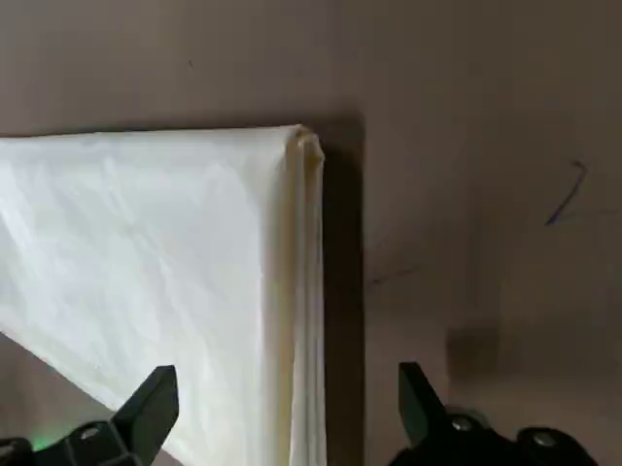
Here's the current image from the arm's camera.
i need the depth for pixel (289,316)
0.165 m
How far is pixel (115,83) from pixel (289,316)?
0.184 m
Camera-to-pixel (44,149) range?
0.288 m
